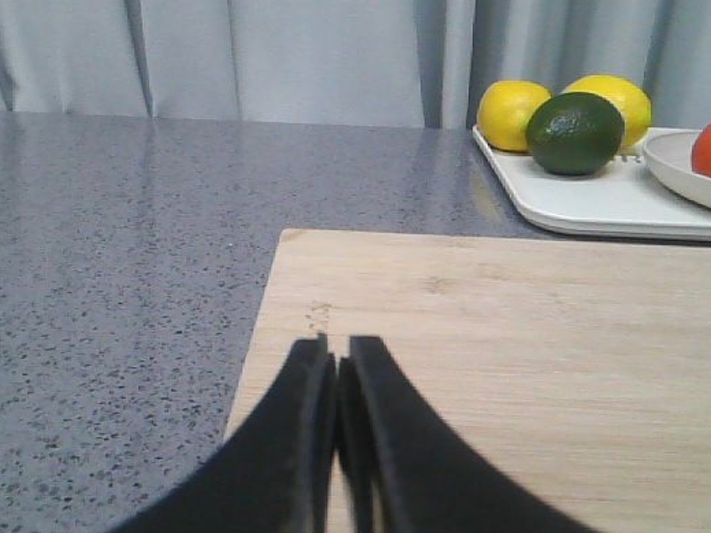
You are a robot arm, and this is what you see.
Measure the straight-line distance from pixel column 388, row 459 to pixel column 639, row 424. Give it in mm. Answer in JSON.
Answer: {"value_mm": 183}
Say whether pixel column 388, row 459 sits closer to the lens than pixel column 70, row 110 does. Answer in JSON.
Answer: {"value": true}
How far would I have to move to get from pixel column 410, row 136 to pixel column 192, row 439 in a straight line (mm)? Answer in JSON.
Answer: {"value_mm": 468}
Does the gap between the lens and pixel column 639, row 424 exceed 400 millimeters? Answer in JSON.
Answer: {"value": false}
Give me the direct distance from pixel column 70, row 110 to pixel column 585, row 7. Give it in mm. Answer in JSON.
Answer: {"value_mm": 540}
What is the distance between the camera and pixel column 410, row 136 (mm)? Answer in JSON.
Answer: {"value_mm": 654}
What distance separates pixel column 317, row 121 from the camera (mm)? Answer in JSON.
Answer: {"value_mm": 686}
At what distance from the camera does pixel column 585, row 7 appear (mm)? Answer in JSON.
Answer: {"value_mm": 696}
